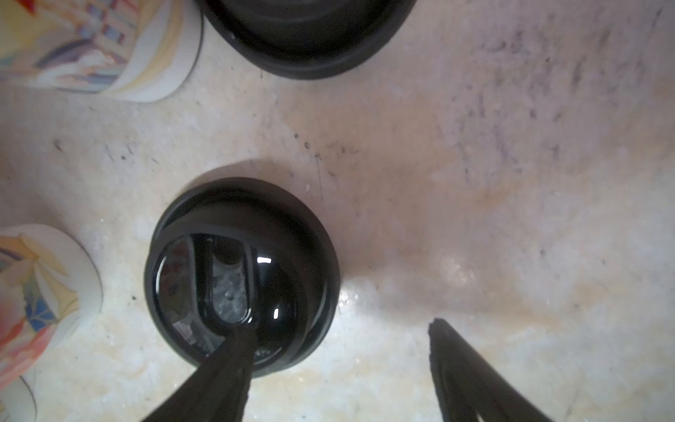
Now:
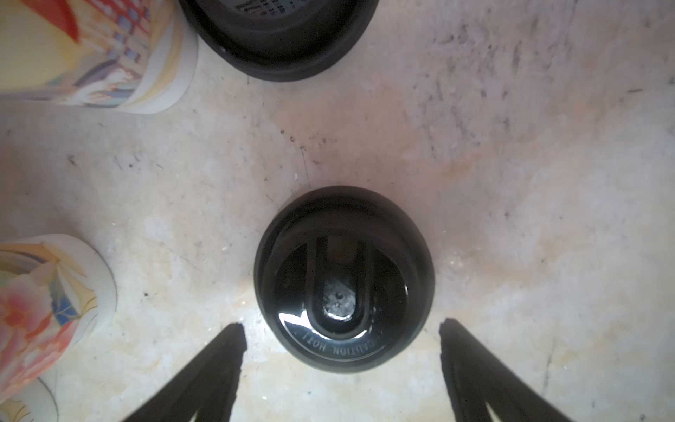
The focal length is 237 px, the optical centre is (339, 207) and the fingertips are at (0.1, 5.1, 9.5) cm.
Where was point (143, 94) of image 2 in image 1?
[131, 81]
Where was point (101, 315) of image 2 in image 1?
[84, 316]
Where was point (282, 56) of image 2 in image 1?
[300, 51]
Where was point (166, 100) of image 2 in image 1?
[161, 88]
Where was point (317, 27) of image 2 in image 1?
[344, 21]
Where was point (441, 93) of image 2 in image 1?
[484, 109]
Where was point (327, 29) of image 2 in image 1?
[356, 23]
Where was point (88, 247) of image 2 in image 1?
[73, 242]
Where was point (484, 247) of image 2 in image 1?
[512, 285]
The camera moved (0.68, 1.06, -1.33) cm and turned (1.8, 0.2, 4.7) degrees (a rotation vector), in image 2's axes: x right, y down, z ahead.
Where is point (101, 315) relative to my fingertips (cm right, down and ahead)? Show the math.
In image 1: (84, 316)
Lens distortion: small
Without the rotation = (84, 316) rotated by (-1.8, -0.2, -4.7) degrees = (88, 347)
Parallax in y = 347 − 315 = 32 px
Pixels from centre = 347 − 207 = 140 px
Depth = (focal length × move down − pixels from centre × move ahead) ÷ parallax = (237 × 1.06 − 140 × (-1.33)) ÷ 32 = (251.22 − (-186.2)) ÷ 32 = 437.42 ÷ 32 = 13.7 cm
Right of the camera ≈ -13.8 cm
Down from the camera ≈ 5.8 cm
From the fingertips = (right, down, depth) − fingertips = (-13.8, 5.8, 13.7) − (0.1, 5.1, 9.5) = (-13.9, 0.7, 4.2) cm
Would the fingertips close on that exact spot? no
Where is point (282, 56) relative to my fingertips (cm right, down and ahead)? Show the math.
In image 1: (300, 51)
Lens distortion: small
Without the rotation = (300, 51) rotated by (-1.8, -0.2, -4.7) degrees = (288, 65)
Parallax in y = 65 − 56 = 9 px, too small to triangulate
Estimated depth ≈ 10.2 cm
Right of the camera ≈ -2.5 cm
Down from the camera ≈ -6.1 cm
From the fingertips = (right, down, depth) − fingertips = (-2.5, -6.1, 10.2) − (0.1, 5.1, 9.5) = (-2.6, -11.2, 0.7) cm
Would the fingertips close on that exact spot? no
